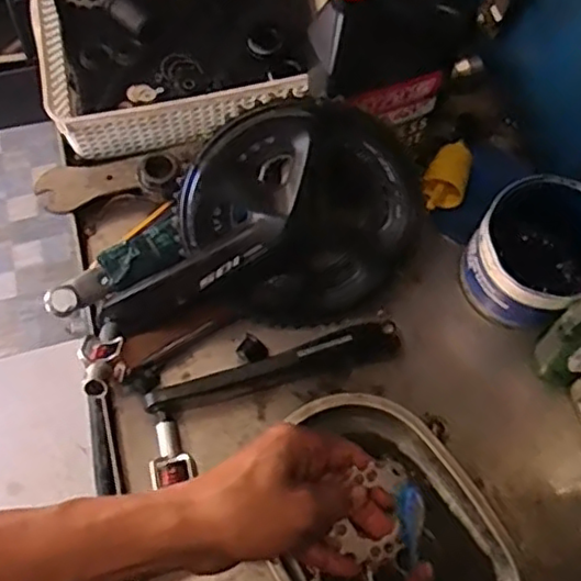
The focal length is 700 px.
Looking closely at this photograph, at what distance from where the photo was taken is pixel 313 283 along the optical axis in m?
0.59

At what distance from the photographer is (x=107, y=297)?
22.51 inches

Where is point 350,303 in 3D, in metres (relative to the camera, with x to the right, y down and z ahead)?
(0.051, 0.011, 0.596)

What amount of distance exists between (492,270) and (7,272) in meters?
1.27

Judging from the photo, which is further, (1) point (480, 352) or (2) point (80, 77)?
(2) point (80, 77)

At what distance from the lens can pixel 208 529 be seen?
0.39 m

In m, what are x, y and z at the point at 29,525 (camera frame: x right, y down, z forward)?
(-0.143, 0.129, 0.386)

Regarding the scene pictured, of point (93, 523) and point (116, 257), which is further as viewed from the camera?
point (116, 257)

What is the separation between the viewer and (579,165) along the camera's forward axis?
1.912 ft

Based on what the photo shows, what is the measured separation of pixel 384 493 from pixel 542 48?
1.320 feet

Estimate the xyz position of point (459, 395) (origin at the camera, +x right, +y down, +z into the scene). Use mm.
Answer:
(139, 87, 591)

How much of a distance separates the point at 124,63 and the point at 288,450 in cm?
45.1

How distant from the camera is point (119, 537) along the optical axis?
0.39 m

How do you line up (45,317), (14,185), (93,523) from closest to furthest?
(93,523)
(45,317)
(14,185)

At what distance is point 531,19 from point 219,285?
357mm

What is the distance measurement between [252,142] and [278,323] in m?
0.17

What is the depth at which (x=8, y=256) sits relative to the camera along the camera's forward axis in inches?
61.33

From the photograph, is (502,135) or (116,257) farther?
(502,135)

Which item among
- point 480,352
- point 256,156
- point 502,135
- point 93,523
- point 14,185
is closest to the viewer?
point 93,523

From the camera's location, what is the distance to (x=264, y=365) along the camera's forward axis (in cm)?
55.7

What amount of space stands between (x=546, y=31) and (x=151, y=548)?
50.9 cm

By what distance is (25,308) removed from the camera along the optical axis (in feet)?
4.97

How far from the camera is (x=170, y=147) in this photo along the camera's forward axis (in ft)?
2.17
